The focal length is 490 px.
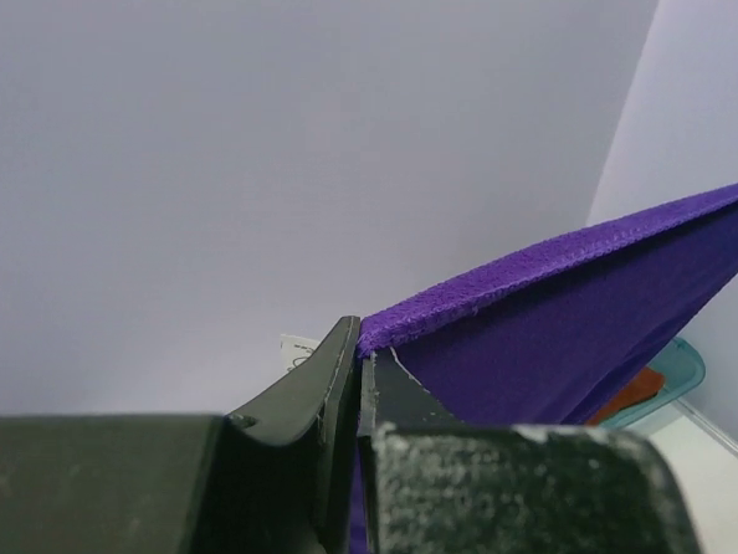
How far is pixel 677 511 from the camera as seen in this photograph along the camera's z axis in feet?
0.099

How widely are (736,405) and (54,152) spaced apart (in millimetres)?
1074

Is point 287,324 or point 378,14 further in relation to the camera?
point 287,324

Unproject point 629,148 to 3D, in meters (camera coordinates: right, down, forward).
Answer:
(0.474, -0.234, 0.875)

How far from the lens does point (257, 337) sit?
2.481 feet

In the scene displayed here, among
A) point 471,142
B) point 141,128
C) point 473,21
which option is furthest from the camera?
point 471,142

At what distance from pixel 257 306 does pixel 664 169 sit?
71.9 centimetres

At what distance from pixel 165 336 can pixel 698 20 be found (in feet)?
2.962

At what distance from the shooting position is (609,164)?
3.025 feet

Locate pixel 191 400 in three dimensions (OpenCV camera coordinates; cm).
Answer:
(-27.7, 19.4, 76.8)

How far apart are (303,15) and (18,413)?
24.16 inches

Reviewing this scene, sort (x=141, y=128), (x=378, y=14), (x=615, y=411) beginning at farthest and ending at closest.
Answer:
(x=615, y=411)
(x=378, y=14)
(x=141, y=128)

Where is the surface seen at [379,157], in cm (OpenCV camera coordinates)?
(1.5, -16.4, 66.8)

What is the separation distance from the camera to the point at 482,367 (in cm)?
18.7

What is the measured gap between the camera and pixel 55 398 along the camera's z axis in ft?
2.143

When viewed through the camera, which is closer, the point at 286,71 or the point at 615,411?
the point at 286,71

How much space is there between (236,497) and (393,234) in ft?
2.393

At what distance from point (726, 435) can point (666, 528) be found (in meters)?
1.053

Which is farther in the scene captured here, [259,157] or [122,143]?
[259,157]

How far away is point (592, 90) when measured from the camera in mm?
790

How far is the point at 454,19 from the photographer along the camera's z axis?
2.004 feet

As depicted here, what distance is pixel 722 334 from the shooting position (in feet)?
2.694

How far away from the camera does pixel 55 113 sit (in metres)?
0.473
